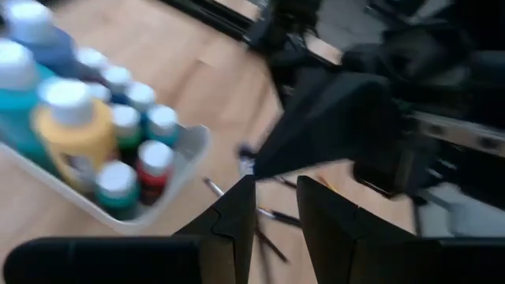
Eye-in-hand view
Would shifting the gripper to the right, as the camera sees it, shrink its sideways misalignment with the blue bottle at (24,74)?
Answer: no
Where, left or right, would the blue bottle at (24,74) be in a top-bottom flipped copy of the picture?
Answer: left
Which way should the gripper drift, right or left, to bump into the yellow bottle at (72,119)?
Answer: left
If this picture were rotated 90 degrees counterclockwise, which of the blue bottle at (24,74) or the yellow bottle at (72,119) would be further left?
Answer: the blue bottle
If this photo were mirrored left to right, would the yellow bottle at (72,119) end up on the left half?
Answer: no
